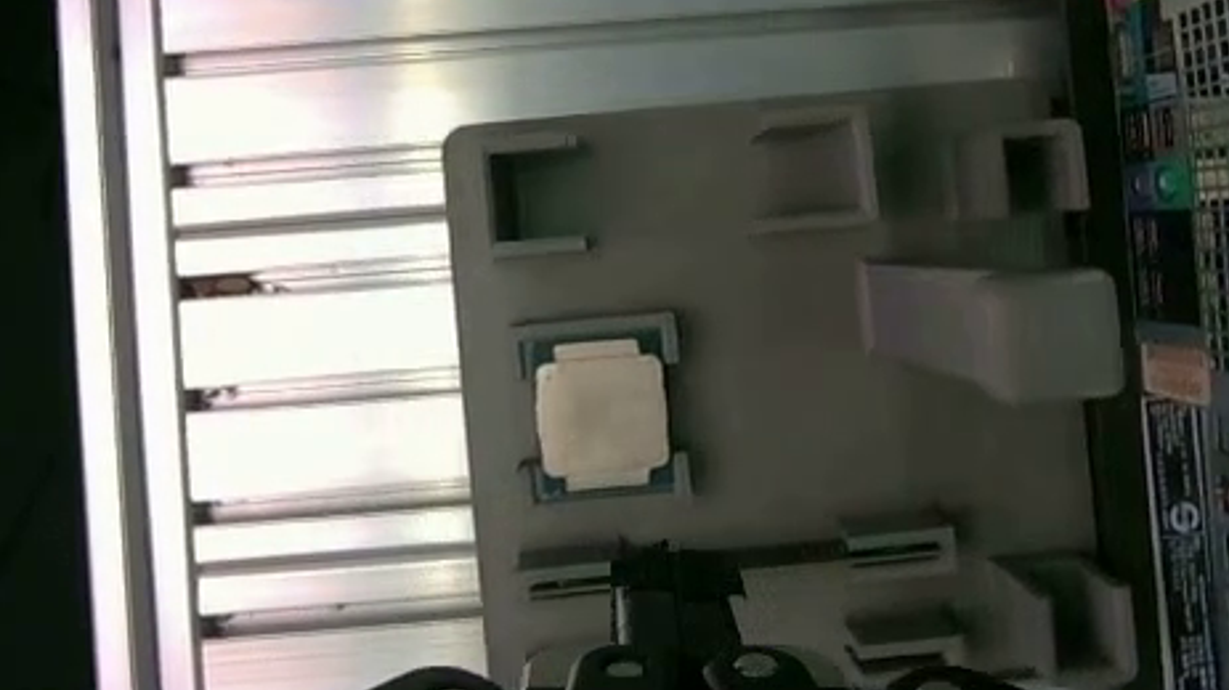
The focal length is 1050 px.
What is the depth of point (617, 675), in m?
0.11
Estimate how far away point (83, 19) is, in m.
0.37
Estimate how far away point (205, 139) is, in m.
0.37
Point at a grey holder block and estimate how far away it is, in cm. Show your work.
Position in the image: (1025, 335)
Opposite edges: (989, 393), (992, 271)
Apparent size = √((992 − 989)² + (393 − 271)²) = 122 px
Physical size ≈ 2.8 cm
Depth = focal length × physical size / apparent size = 1050 × 2.8 / 122 = 24.1 cm
